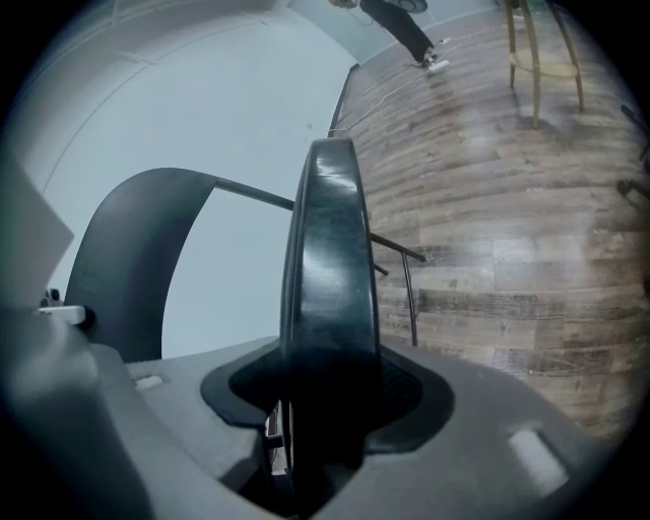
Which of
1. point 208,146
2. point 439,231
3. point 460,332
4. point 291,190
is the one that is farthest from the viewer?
point 291,190

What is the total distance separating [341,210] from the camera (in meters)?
0.094

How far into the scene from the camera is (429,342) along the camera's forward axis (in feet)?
1.639

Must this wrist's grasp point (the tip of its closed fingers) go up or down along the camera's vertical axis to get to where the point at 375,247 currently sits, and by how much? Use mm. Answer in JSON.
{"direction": "up", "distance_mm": 131}

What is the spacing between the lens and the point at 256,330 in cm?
99.2

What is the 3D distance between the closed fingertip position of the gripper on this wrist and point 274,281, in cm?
107.6

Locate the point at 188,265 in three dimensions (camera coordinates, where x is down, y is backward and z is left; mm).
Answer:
(23, -726, 820)

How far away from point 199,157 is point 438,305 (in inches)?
61.62

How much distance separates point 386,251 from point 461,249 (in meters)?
0.348

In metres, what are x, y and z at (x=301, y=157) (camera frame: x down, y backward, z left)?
(-0.990, -1.288, 0.246)

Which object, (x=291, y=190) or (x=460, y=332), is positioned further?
(x=291, y=190)

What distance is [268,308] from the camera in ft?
3.500

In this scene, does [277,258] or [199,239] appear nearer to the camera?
[199,239]

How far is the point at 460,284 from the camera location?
1.551 feet

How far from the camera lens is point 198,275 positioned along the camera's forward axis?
765mm

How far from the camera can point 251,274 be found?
0.991 meters

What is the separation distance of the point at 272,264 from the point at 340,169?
1.081 m

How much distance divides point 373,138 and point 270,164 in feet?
2.865

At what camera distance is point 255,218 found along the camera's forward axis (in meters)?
1.011

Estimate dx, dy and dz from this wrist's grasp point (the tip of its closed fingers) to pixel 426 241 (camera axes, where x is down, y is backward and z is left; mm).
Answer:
(-145, -509, -452)

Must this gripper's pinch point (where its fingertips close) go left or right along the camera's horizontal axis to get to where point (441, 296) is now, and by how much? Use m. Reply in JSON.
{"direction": "right", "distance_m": 0.460}

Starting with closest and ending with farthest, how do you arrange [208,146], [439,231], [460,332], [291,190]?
[460,332], [439,231], [208,146], [291,190]

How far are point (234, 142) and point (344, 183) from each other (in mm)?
1339

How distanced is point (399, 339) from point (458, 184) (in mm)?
759

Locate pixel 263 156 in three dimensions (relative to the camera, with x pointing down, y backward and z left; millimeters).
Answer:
(-841, -1039, 508)

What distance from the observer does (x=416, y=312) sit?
0.572 metres
